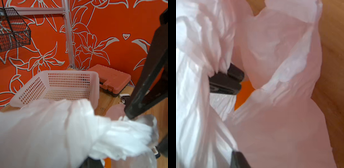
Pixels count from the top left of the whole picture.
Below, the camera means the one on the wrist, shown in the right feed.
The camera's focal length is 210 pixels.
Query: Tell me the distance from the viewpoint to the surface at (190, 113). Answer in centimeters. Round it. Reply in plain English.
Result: Measured from the camera, the surface at (190, 113) is 10 centimeters away.
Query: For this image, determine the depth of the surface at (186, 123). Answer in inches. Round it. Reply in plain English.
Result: From where the picture was taken, the surface at (186, 123) is about 4 inches away.
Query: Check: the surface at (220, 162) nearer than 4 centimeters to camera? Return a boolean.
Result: False
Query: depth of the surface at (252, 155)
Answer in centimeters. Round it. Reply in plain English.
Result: In this image, the depth of the surface at (252, 155) is roughly 15 centimeters.
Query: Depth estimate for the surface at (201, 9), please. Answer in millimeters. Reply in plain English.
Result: The camera is separated from the surface at (201, 9) by 97 millimeters.
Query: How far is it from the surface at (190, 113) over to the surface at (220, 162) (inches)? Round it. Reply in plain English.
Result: The distance separating the surface at (190, 113) and the surface at (220, 162) is roughly 1 inch.
